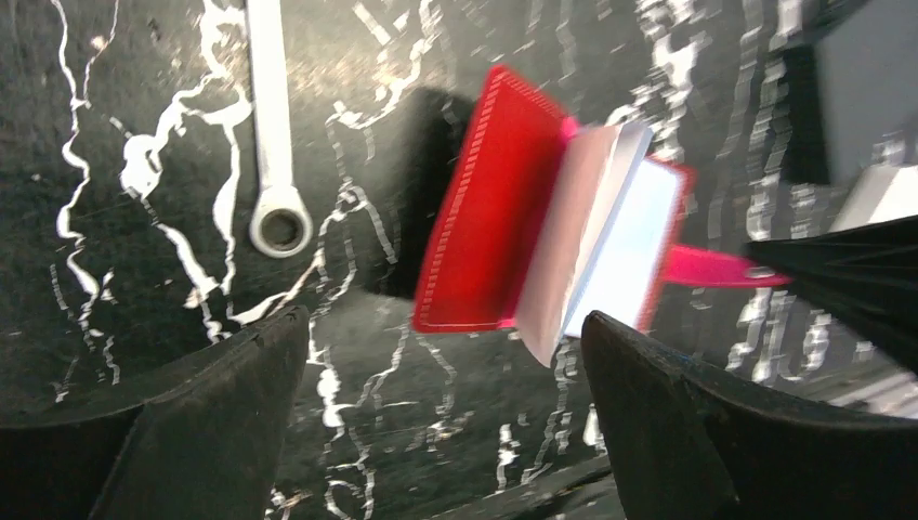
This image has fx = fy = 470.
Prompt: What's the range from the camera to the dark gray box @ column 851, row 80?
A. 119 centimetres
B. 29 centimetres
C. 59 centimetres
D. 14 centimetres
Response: B.

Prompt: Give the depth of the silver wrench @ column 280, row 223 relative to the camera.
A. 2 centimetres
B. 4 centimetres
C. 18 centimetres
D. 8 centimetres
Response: C.

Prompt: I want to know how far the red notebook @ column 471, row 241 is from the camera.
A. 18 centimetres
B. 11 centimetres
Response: A.

